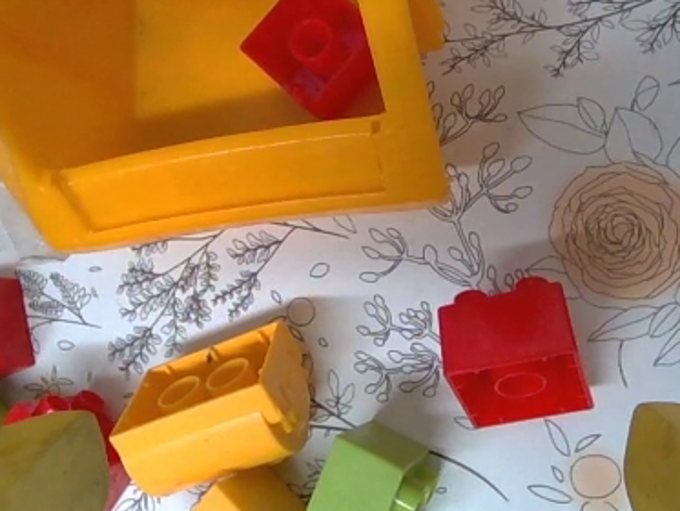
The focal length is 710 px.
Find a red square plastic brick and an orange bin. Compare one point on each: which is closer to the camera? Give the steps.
Red square plastic brick: at (507, 344), depth ≈ 16.7 cm
Orange bin: at (99, 79), depth ≈ 23.0 cm
Comparison: 16.7 < 23.0
Answer: red square plastic brick
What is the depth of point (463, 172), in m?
0.213
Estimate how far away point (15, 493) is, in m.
0.071
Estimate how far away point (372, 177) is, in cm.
18.4
